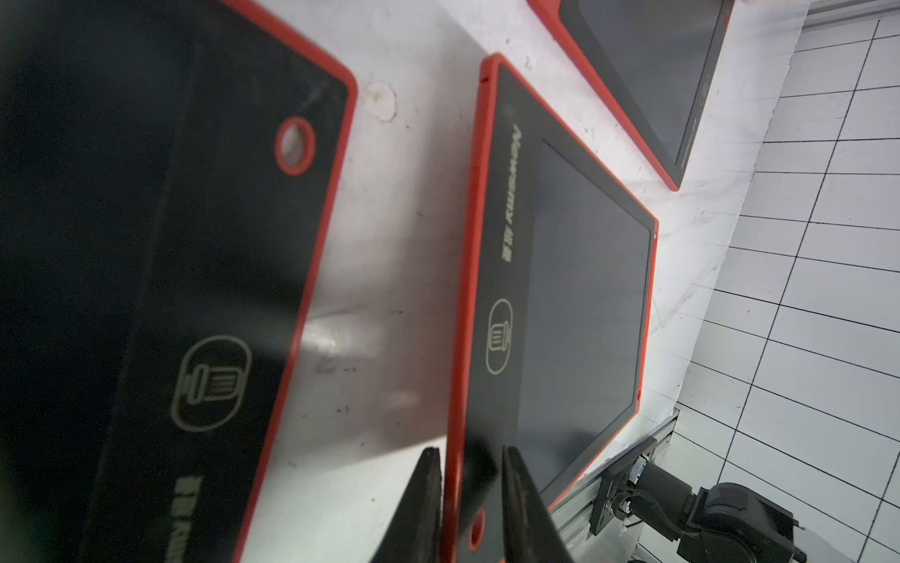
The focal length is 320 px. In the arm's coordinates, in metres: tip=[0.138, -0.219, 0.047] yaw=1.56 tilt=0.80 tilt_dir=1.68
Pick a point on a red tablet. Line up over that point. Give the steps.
Red tablet: at (585, 293)
Going straight down, the gripper lands at: (405, 407)
Offset right in the image ≈ 0.095 m
Offset up in the image ≈ 0.019 m
Image right, in the arm's axes = (cos(yaw), sin(yaw)) = (cos(1.56), sin(1.56)) = (0.011, 1.000)
Image up, in the arm's axes = (-sin(yaw), cos(yaw)) = (-1.000, 0.011)
Move = offset right * image right + offset up * image up = 0.095 * (0.011, 1.000) + 0.019 * (-1.000, 0.011) = (-0.018, 0.095) m
Goal = tip + move = (0.138, -0.219) + (-0.018, 0.095) = (0.120, -0.124) m
Distance to move = sqrt((-0.018)^2 + 0.095^2) = 0.097 m
Lined up already (within 0.02 m)? 0.097 >= 0.02, so no
